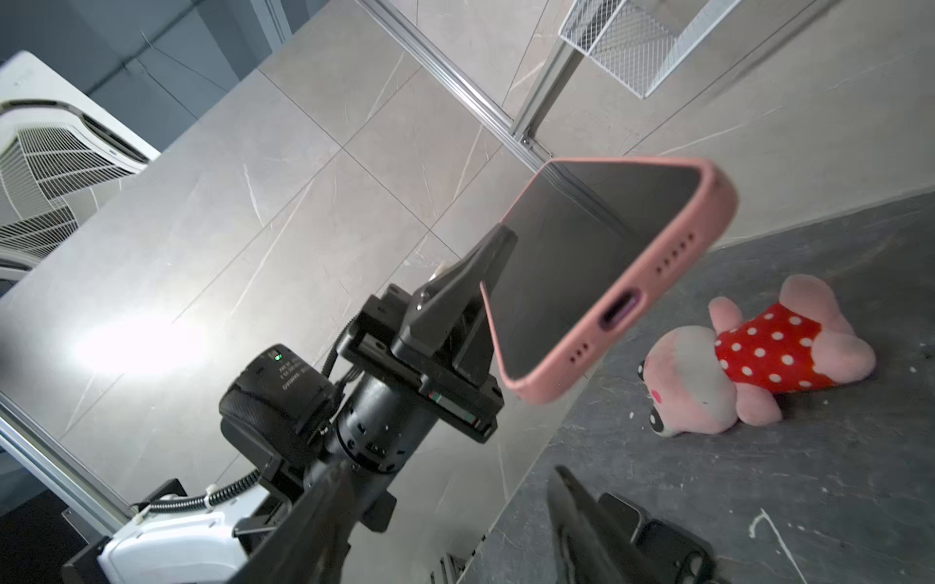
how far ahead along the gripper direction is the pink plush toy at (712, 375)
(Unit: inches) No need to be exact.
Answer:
8 inches
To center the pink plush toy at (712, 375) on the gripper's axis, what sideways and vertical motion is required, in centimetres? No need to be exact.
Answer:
Right by 27 centimetres, down by 14 centimetres
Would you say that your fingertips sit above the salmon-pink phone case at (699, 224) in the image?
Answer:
No
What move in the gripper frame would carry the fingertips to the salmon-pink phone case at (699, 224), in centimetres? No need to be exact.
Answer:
Right by 5 centimetres, up by 7 centimetres, forward by 1 centimetre
